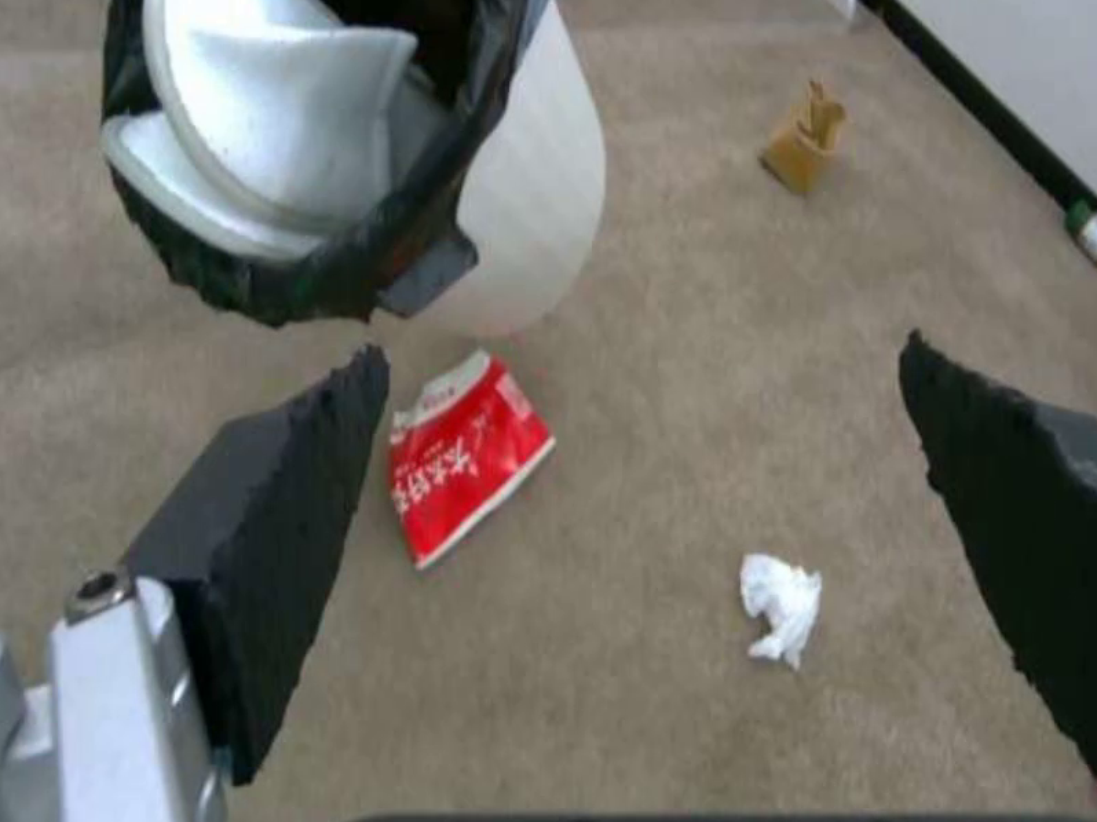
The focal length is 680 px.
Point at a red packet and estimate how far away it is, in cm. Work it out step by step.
Position in the image: (465, 456)
Endpoints: (394, 505), (524, 392)
Apparent size = sqrt((524 - 394)^2 + (505 - 392)^2) = 172 px
Physical size ≈ 15.0 cm
Distance from the camera = focal length * physical size / apparent size = 680 * 15.0 / 172 = 59.3 cm
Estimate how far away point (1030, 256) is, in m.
1.196
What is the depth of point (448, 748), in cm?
50.6
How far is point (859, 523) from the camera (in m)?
0.745
